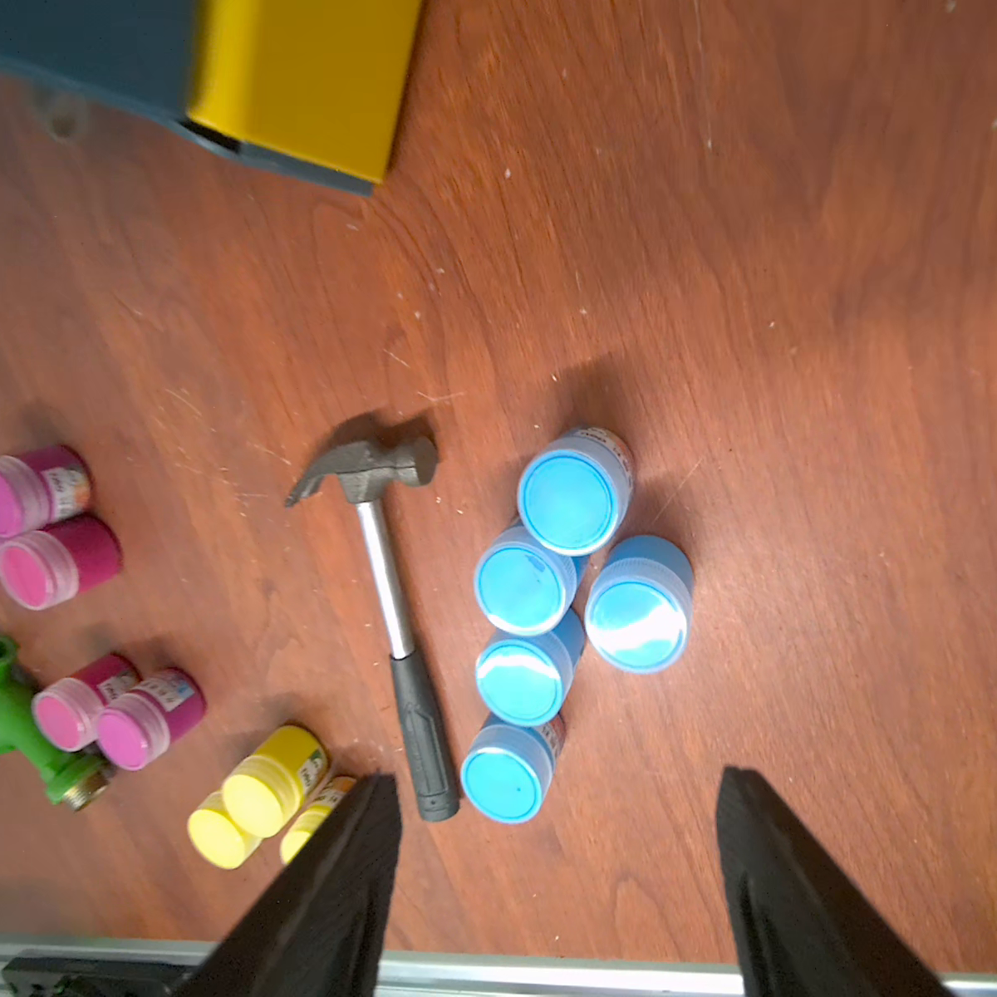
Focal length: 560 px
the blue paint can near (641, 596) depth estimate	0.169 m.
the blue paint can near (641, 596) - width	0.031 m.
